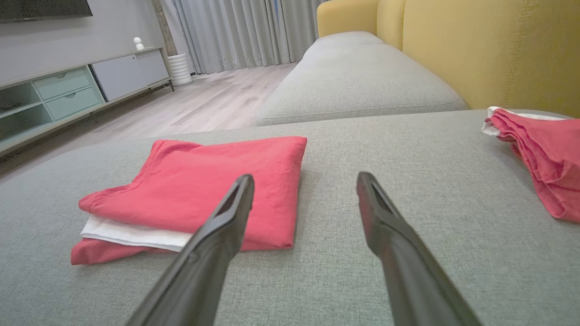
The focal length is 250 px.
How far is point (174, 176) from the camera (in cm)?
27.1
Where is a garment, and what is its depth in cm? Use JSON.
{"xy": [213, 181], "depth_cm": 24.9}
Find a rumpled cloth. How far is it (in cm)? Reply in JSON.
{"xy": [575, 161], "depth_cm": 20.8}
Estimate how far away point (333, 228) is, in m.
0.223
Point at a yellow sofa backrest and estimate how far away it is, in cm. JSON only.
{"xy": [512, 32], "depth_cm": 47.8}
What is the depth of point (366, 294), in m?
0.175
